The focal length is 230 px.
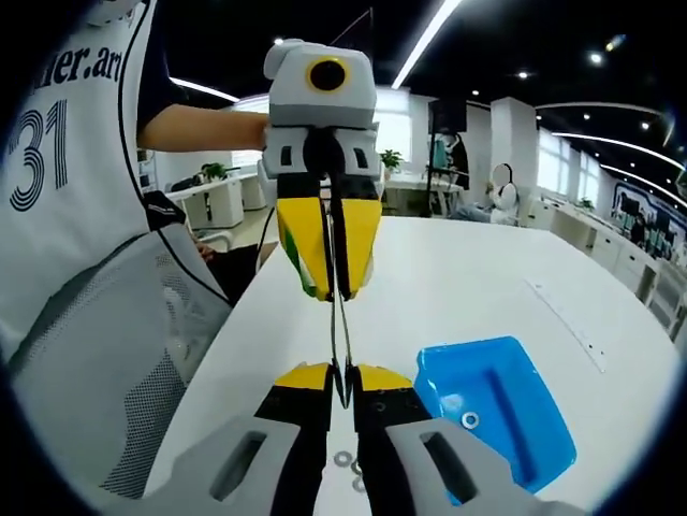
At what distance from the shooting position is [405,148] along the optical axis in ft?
12.180

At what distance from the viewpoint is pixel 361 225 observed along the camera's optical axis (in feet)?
0.330

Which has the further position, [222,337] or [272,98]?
[222,337]

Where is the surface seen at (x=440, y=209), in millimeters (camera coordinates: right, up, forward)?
(998, 568, 2187)

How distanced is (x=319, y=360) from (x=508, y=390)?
0.718 ft

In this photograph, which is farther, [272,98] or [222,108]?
[222,108]

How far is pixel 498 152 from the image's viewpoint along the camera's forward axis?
3028 mm

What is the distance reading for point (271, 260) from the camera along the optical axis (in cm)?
46.8

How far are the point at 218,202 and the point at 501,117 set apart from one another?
5.014m

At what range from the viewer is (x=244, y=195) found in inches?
145.48

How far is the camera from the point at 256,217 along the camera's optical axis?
3.557 m

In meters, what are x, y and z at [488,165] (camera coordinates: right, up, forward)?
(2.847, 1.947, 3.544)

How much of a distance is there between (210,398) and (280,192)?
0.217 meters

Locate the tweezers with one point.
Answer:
(340,344)

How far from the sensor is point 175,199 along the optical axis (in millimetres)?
2157

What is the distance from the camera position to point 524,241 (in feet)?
2.036

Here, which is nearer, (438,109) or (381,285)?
(381,285)

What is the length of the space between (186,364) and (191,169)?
15.824 feet
